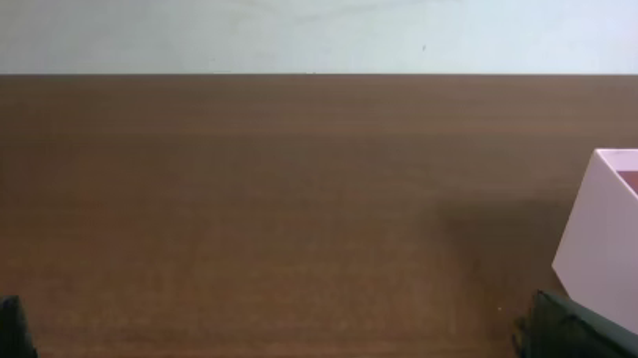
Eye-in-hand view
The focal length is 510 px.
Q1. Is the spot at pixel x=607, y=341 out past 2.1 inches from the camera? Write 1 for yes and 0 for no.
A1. 1

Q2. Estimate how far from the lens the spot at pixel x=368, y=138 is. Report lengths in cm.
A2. It's about 49.5 centimetres away.

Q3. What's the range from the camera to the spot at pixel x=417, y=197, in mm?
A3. The camera is 420 millimetres from the spot at pixel x=417, y=197.

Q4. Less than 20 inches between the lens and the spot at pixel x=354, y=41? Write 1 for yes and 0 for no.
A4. 0

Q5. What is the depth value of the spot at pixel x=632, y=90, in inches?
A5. I'd say 23.8 inches.

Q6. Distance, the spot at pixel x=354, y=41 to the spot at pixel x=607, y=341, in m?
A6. That's roughly 0.554 metres.

